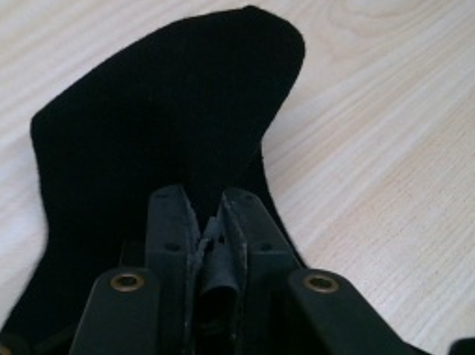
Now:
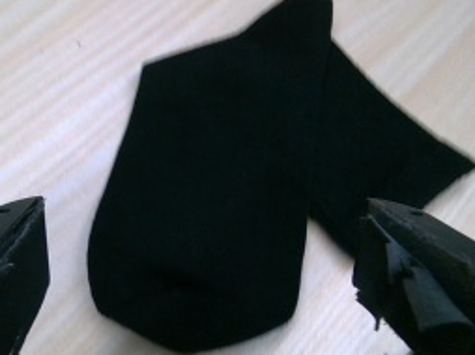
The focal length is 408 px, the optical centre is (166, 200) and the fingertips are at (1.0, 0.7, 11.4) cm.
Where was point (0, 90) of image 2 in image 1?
out of view
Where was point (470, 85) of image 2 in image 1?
[451, 178]
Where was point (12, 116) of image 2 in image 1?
out of view
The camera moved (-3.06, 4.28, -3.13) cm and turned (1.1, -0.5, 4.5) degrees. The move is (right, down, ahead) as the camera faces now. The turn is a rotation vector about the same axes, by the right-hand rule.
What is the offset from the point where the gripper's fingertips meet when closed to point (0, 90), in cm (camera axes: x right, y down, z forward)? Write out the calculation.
Match in image 1: out of view, so can't triangulate
Estimated depth ≈ 18.4 cm
Right of the camera = (x - centre x) · depth / focal length = (0 - 166) · 18.4 / 408 = -7.5 cm
Down from the camera = (y - centre y) · depth / focal length = (90 - 200) · 18.4 / 408 = -5.0 cm
Offset = (right, down, depth) - fingertips = (-7.5, -5.0, 18.4) - (1.0, 0.7, 11.4) = (-8.5, -5.7, 7.0) cm
Is that point where the fingertips would close? no
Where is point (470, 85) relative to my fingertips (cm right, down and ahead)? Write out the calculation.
Match in image 1: (451, 178)
Lens distortion: small
Corrected for the turn = (451, 178) rotated by (-1.1, 0.5, -4.5) degrees = (454, 163)
Disparity in y = 163 - 85 = 78 px
Pixels from centre = 163 - 200 = -37 px
Depth = (focal length · move down - pixels from centre · move ahead) / disparity = (408 · 4.28 - (-37) · (-3.13)) / 78 = (1746.24 - 115.81) / 78 = 1630.43 / 78 = 20.9 cm
Right of the camera ≈ 15.8 cm
Down from the camera ≈ -6.0 cm
Offset = (right, down, depth) - fingertips = (15.8, -6.0, 20.9) - (1.0, 0.7, 11.4) = (14.8, -6.7, 9.5) cm
Is that point where the fingertips would close? no
